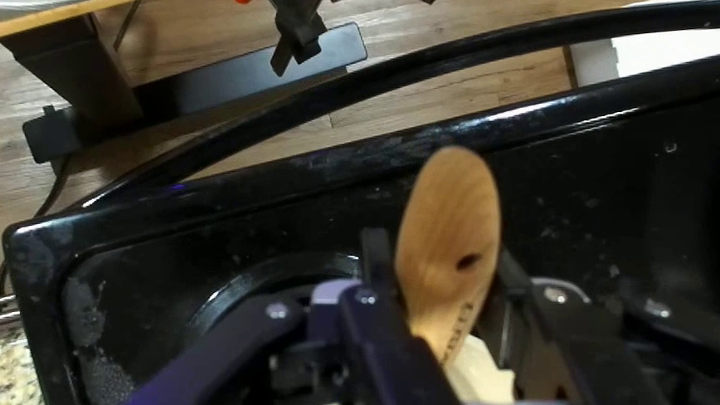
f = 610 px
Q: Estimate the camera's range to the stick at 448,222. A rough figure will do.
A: About 14 cm
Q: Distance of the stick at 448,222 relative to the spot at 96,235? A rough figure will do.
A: About 25 cm
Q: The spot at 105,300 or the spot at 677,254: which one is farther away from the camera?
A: The spot at 677,254
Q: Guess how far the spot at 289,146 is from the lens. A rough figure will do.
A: About 123 cm
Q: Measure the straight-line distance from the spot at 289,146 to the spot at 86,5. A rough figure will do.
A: About 88 cm
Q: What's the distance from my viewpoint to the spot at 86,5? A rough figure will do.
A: About 36 cm
